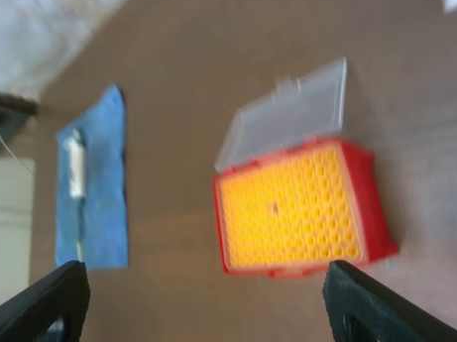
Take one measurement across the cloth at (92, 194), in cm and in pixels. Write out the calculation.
True size ≈ 31.1 cm
Opposite edges: (92, 107), (92, 268)
Size in pixels = 268 - 107 = 161 px
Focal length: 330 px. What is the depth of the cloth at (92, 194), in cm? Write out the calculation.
Distance = focal length · true size / size in pixels = 330 · 31.1 / 161 = 63.7 cm
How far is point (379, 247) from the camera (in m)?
0.210
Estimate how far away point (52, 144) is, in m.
0.821
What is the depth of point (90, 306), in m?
0.573
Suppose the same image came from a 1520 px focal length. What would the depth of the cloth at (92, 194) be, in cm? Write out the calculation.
Distance = focal length · true size / size in pixels = 1520 · 31.1 / 161 = 293.6 cm
